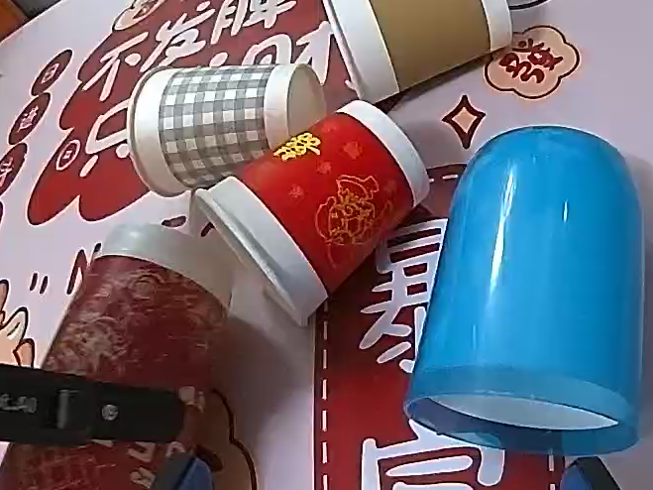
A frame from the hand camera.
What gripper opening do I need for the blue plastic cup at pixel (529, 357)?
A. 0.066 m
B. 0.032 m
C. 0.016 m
A. 0.066 m
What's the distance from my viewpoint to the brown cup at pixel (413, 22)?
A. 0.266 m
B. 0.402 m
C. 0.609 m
A. 0.266 m
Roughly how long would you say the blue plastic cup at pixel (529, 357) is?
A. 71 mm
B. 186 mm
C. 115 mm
C. 115 mm
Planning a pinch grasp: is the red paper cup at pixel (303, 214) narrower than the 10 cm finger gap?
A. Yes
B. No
A. Yes
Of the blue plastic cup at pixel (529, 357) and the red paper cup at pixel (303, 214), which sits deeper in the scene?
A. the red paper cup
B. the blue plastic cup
A. the red paper cup
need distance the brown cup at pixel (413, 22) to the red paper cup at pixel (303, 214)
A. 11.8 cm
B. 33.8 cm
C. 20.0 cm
A. 11.8 cm
